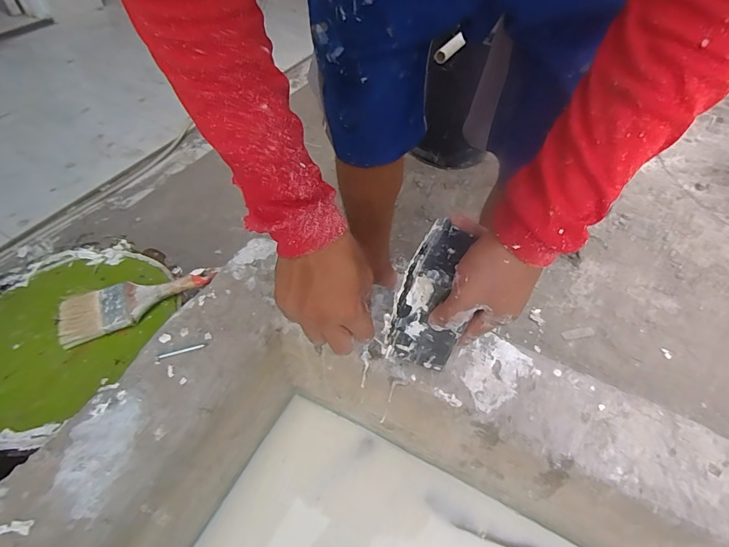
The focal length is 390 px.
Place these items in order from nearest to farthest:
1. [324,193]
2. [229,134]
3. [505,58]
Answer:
1. [229,134]
2. [324,193]
3. [505,58]

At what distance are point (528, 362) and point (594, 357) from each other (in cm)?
45.0

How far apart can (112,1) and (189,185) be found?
1231 mm

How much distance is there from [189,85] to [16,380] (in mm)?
449

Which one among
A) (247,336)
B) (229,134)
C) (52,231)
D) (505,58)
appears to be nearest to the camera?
(229,134)

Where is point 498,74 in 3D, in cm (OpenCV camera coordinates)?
(17.6, -26.1, 51.5)

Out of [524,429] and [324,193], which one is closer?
[324,193]

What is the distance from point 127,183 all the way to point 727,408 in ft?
4.59

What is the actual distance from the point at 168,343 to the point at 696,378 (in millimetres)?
913

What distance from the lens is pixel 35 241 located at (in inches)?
34.48

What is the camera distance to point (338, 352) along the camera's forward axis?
0.36 meters

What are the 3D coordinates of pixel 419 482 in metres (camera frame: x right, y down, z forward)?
(0.077, 0.295, 0.553)

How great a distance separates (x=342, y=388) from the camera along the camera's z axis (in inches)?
20.17

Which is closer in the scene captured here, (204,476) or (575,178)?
(575,178)

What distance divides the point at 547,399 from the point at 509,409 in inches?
1.70

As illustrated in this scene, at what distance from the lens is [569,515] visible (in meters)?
0.45

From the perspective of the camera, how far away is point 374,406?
19.82 inches

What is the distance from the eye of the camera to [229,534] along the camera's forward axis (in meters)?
0.50

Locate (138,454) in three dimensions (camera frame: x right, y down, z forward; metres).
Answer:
(-0.201, 0.161, 0.350)

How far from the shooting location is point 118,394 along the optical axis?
38.0 cm

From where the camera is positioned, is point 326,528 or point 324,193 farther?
point 326,528

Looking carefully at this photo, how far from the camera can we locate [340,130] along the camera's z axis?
538mm

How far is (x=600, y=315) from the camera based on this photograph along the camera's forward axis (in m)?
0.84
